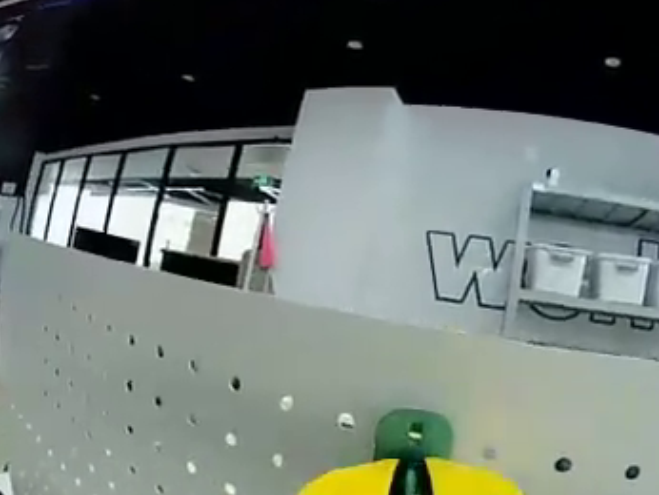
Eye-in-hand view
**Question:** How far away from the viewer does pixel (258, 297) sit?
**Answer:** 16.0 cm

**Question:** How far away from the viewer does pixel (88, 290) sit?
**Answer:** 22.2 cm

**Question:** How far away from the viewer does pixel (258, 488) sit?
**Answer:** 14.8 cm

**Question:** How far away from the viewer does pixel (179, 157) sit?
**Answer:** 458.3 cm

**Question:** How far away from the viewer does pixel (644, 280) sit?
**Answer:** 155.5 cm

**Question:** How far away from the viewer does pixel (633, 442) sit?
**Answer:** 9.1 cm

